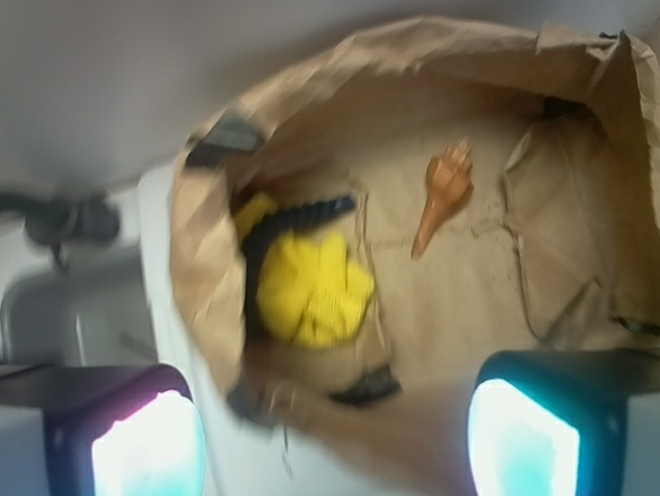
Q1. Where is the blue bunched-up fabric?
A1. It's yellow, not blue, and left of centre

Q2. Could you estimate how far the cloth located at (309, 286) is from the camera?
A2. 242 mm

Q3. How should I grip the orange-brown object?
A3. Gently, across its wider part

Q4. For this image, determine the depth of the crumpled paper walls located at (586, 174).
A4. 238 mm

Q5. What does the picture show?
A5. A crumpled brown paper enclosure holds a bunched yellow fabric item, a dark ridged object and an orange-brown shell-like object, with two glowing gripper fingertips in front.

